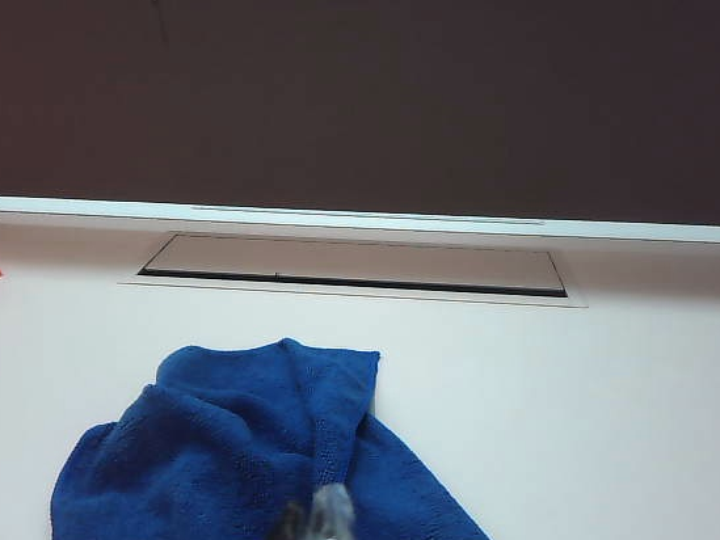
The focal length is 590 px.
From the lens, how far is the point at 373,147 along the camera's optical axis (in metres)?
0.58

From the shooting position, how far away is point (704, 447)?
1.109ft

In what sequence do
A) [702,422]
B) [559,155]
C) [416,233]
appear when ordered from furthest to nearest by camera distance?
[416,233] > [559,155] > [702,422]

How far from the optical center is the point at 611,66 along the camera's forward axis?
0.53 meters

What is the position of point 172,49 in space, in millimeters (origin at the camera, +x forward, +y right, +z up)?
(557, -173, 203)

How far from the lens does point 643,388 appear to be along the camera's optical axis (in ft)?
1.27

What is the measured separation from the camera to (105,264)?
547 mm

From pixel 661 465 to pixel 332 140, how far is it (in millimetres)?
398

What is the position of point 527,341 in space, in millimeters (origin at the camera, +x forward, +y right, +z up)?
(438, 124, -53)

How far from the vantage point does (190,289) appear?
19.83 inches

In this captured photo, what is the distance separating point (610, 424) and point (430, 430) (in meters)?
0.11

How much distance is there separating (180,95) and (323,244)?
7.73 inches

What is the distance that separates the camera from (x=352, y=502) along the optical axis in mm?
278

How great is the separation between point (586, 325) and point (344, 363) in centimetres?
19.7

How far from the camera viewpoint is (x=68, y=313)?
18.35 inches

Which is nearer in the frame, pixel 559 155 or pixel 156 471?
pixel 156 471

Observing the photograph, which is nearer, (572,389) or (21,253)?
(572,389)

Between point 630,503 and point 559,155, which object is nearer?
point 630,503

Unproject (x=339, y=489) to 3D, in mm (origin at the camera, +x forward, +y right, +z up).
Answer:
(282, -10, -104)

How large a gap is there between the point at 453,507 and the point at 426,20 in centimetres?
41.3

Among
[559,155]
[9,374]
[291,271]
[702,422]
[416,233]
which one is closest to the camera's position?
[702,422]

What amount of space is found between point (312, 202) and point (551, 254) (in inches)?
9.60

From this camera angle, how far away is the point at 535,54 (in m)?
0.53
